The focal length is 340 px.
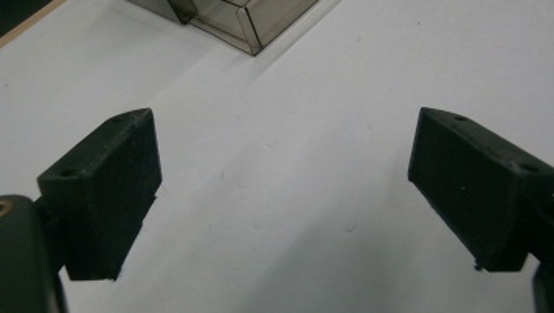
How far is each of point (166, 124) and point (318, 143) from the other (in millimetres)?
88

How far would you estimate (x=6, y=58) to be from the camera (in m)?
0.30

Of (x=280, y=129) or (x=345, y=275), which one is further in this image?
(x=280, y=129)

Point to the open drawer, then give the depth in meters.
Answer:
[250,2], 0.175 meters

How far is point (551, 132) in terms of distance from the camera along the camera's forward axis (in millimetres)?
123

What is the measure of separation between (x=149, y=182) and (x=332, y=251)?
6.7cm

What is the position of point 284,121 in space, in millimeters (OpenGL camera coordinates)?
(4, 17, -161)

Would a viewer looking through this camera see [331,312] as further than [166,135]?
No

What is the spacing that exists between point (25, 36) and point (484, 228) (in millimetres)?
396

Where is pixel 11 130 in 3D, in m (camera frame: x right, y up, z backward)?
(-0.184, 0.018, -0.226)

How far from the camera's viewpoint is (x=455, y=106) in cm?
14.0

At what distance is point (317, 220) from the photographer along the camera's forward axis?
129 mm

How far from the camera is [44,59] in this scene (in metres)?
0.27

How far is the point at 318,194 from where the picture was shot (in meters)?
0.14

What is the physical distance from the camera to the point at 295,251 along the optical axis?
0.407 ft

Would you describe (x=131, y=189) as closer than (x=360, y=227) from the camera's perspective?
Yes

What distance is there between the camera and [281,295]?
0.383ft

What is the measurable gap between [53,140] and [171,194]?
0.11m
